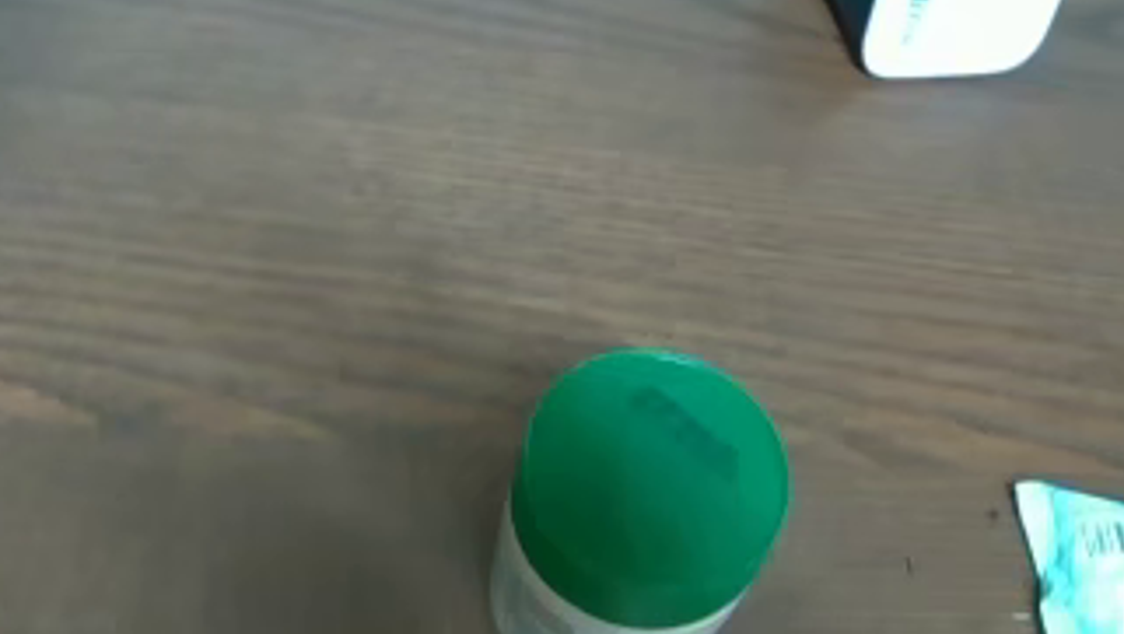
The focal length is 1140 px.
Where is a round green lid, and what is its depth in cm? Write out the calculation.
Location: (653, 471)
Opposite edges: (587, 611), (709, 367)
Apparent span = √((709 - 587)² + (611 - 367)²) = 273 px
True span ≈ 6.8 cm
Depth = focal length × true span / apparent span = 1140 × 6.8 / 273 = 28.4 cm
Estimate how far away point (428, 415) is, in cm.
36.9
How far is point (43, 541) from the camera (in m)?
0.326
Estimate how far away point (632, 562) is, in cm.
26.1
